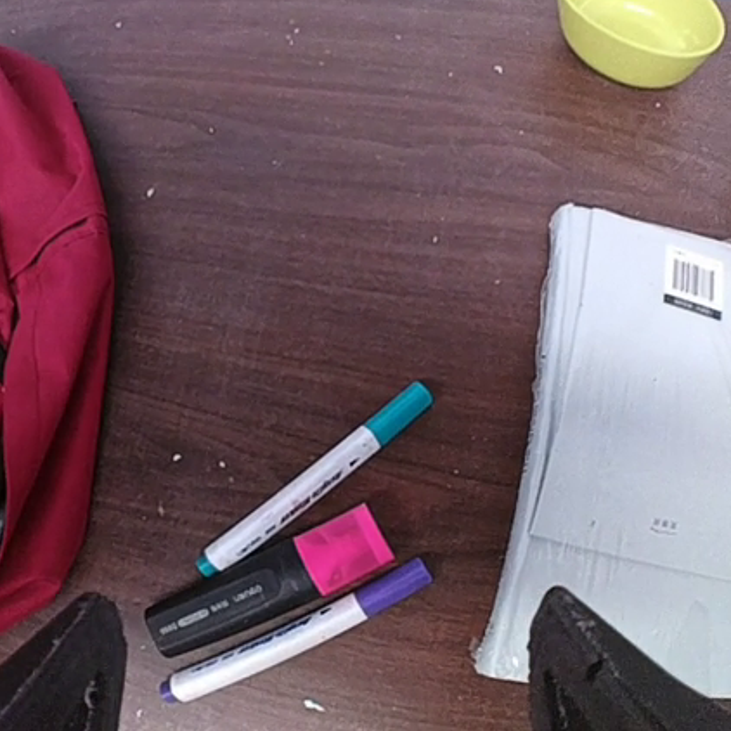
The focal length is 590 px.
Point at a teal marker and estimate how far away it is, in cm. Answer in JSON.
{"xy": [406, 407], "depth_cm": 24.4}
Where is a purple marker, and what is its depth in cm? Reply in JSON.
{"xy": [364, 603], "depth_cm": 21.1}
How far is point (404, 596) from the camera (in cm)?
21.4
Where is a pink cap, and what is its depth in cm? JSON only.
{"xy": [342, 551], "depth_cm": 21.6}
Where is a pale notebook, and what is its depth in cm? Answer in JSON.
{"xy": [669, 499], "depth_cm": 20.3}
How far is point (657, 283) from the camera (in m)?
0.242
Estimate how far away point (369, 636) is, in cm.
21.4
